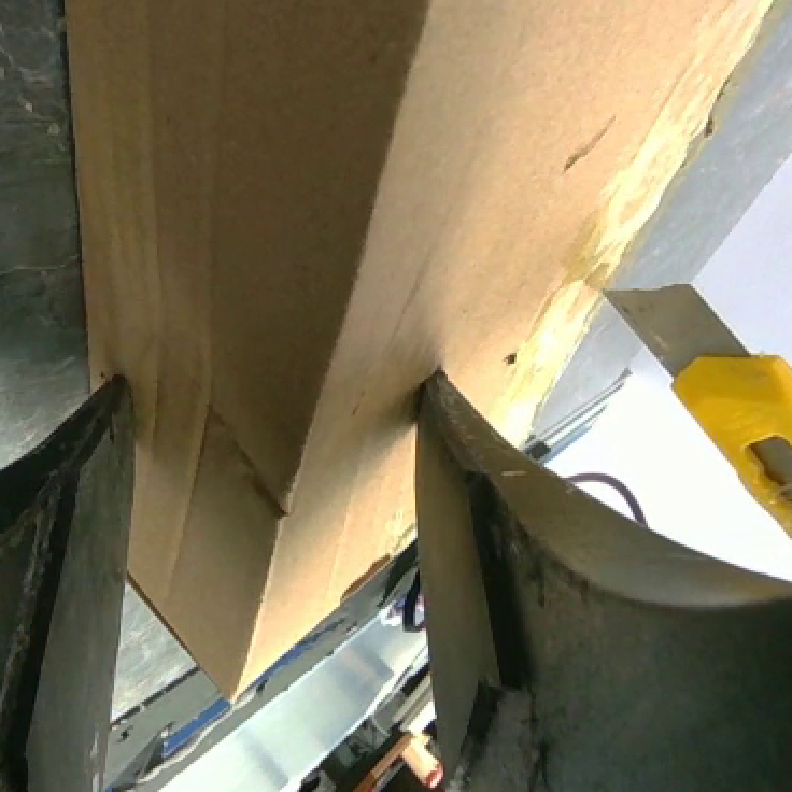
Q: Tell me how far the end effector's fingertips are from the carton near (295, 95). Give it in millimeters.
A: 83 millimeters.
